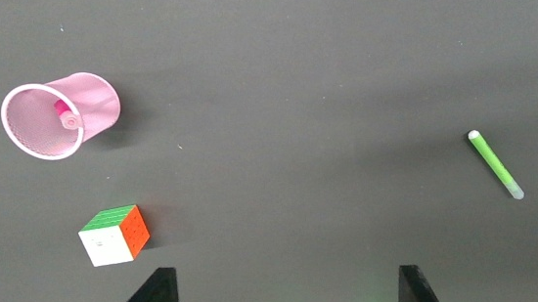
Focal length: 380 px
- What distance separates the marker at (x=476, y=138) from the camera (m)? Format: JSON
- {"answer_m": 0.521}
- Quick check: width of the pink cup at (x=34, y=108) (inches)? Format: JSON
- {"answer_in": 3.4}
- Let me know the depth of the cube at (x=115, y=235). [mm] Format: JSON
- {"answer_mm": 522}
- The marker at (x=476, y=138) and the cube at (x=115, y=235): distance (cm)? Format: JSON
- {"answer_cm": 51.7}
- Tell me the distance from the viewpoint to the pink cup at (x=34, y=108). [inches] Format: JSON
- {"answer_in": 18.0}
